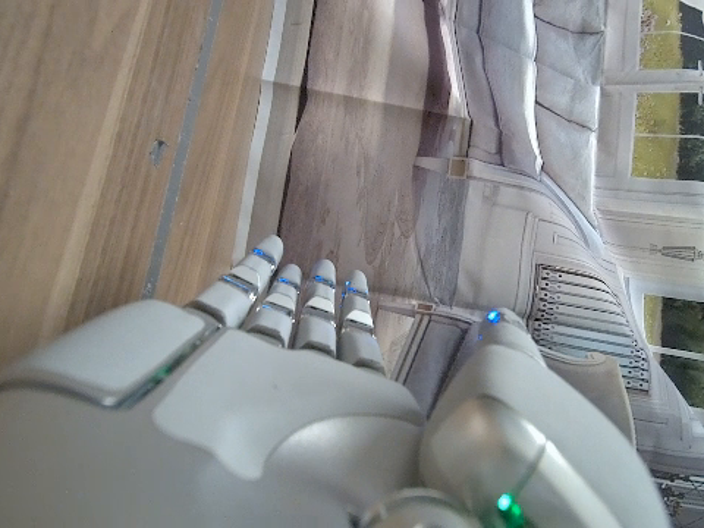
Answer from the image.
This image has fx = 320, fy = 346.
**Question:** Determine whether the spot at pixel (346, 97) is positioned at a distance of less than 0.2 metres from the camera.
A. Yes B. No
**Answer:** B.

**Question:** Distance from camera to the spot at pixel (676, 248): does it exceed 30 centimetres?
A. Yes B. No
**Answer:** A.

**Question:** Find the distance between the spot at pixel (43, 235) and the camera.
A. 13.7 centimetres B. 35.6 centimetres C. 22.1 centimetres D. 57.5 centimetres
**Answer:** A.

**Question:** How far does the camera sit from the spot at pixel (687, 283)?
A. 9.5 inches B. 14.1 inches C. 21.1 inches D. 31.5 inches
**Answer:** C.

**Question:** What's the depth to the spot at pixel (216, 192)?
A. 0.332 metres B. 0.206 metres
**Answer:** A.

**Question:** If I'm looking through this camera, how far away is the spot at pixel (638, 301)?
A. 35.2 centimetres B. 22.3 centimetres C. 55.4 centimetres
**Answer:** C.

